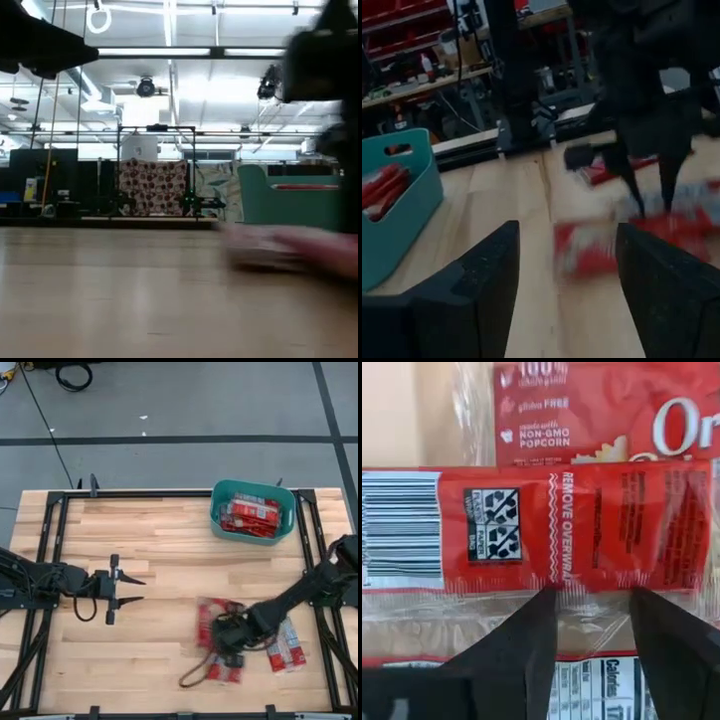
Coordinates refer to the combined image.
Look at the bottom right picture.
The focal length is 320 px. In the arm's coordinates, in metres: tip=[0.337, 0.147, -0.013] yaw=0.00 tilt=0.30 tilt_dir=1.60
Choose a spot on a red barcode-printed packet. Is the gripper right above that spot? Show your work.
Red barcode-printed packet: at (480, 525)
Where the gripper would land: (601, 597)
Offset right in the picture ≈ -0.038 m
Offset up in the picture ≈ 0.024 m
Picture right, in the arm's axes = (cos(yaw), sin(yaw)) = (cos(0.00), sin(0.00)) = (1.000, 0.000)
Picture up, in the arm's axes = (-sin(yaw), cos(yaw)) = (0.000, 1.000)
Move = offset right × picture right + offset up × picture up = -0.038 × (1.000, 0.000) + 0.024 × (0.000, 1.000) = (-0.038, 0.024) m
Goal = tip + move = (0.337, 0.147) + (-0.038, 0.024) = (0.299, 0.171) m
Distance to move = √((-0.038)² + 0.024²) = 0.045 m
Lined up (within 0.02 m)? 0.045 ≥ 0.02, so no
